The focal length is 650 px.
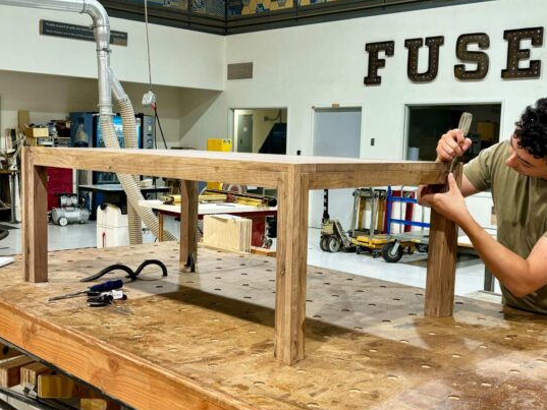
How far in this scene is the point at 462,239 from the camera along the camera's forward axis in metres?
4.41

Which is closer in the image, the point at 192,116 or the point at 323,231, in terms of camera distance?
the point at 323,231

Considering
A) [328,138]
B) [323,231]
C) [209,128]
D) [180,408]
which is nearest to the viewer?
[180,408]

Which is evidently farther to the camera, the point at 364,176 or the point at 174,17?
the point at 174,17

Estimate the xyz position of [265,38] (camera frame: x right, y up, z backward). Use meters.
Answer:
(-0.13, 2.80, -10.96)

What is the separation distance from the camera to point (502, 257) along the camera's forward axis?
5.28ft

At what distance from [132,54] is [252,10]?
226 cm

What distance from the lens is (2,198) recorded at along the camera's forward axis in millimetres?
10524

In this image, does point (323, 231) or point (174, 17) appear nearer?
point (323, 231)

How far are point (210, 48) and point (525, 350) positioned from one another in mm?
10776

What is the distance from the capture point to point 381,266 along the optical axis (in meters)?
7.40

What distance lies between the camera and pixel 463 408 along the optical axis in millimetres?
1043

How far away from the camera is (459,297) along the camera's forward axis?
1.93 meters

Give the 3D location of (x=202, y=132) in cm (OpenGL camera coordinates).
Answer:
(-135, 138, -1246)

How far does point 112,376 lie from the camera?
50.8 inches

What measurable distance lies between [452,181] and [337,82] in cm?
857

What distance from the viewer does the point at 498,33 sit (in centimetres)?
809

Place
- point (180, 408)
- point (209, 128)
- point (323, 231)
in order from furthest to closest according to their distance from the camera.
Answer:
point (209, 128) > point (323, 231) > point (180, 408)

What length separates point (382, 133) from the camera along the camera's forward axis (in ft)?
30.7

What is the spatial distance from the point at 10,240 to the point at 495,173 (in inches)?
295

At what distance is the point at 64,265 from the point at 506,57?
7.15 m

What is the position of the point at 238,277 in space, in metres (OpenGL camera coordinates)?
(-0.11, -0.24, -2.12)

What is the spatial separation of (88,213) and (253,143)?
330 cm
